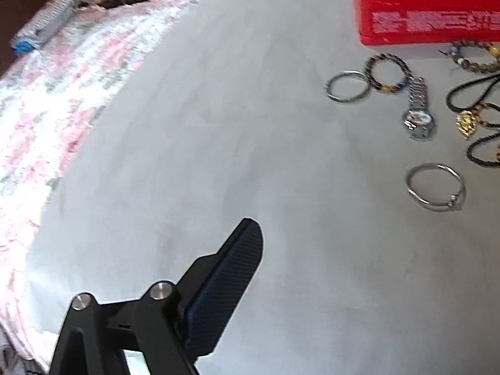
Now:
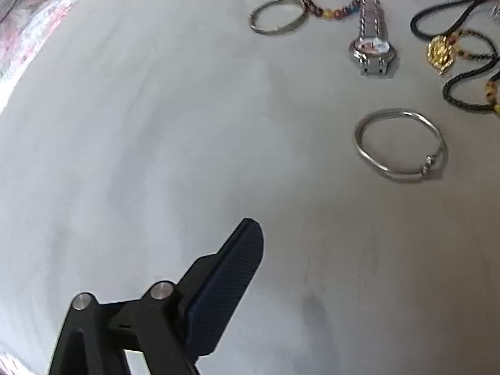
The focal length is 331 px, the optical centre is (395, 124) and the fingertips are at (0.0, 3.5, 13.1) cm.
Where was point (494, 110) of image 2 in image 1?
out of view
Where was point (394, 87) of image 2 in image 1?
[433, 148]
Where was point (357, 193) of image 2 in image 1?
[406, 216]
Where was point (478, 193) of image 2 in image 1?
[484, 220]
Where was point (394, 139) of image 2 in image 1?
[431, 183]
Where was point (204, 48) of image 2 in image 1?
[289, 111]
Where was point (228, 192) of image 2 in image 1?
[319, 215]
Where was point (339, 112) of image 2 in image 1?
[395, 164]
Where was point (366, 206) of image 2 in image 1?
[410, 226]
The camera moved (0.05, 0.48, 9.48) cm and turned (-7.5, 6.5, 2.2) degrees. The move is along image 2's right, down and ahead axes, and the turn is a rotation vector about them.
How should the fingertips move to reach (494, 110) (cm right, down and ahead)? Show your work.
Same point in image 1: out of view, so can't triangulate
Depth by eye ≈ 19.9 cm
Right of the camera ≈ 6.1 cm
Down from the camera ≈ -0.9 cm
From the fingertips = (right, down, depth) − fingertips = (6.1, -0.9, 19.9) − (0.0, 3.5, 13.1) = (6.1, -4.4, 6.8) cm
Would closing now pinch that exact spot? no
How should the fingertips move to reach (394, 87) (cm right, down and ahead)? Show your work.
Same point in image 1: (433, 148)
Lens distortion: small
With the camera's turn undone = (433, 148) rotated by (7.5, -6.5, -2.2) degrees = (395, 104)
Parallax in y = 104 − 87 = 17 px
Pixels from centre = 104 − 124 = -20 px
Depth = (focal length × move down − pixels from centre × move ahead) / parallax = (331 × 0.48 − (-20) × 9.48) / 17 = (158.88 − (-189.6)) / 17 = 348.48 / 17 = 20.5 cm
Right of the camera = (x − centre x) × depth / focal length = (394 − 395) × 20.5 / 331 = -0.1 cm
Down from the camera = (y − centre y) × depth / focal length = (87 − 124) × 20.5 / 331 = -2.3 cm
From the fingertips = (right, down, depth) − fingertips = (-0.1, -2.3, 20.5) − (0.0, 3.5, 13.1) = (-0.1, -5.8, 7.4) cm
Would closing now pinch that exact spot? no
